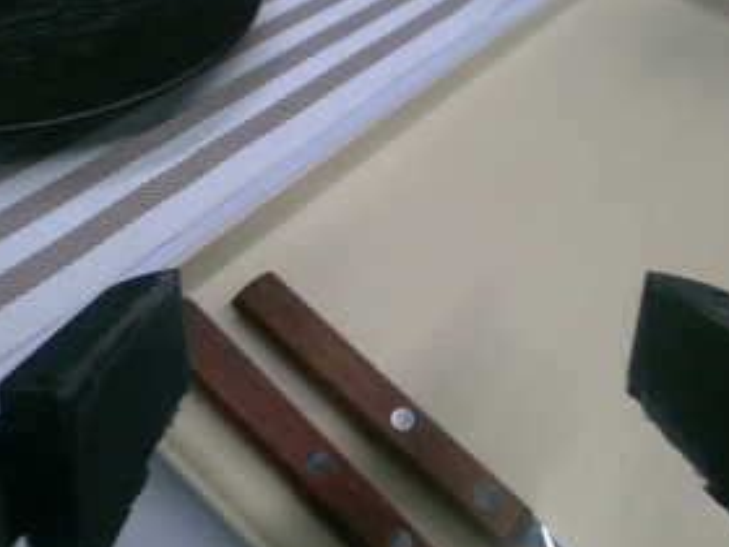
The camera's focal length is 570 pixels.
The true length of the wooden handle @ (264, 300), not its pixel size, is 10 cm.
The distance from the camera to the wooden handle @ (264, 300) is 16 cm.
